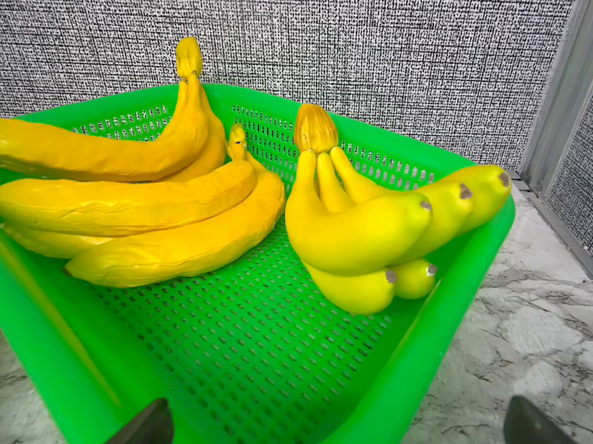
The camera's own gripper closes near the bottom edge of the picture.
In this picture, the green basket at x=292, y=383 is left of the gripper or right?
left
After a 0.15 m push forward along its pointing axis, is the end effector still shy of the banana at x=353, y=241?
no
Going 0.04 m along the direction the fingers point: short of the green basket at x=292, y=383 still?
yes
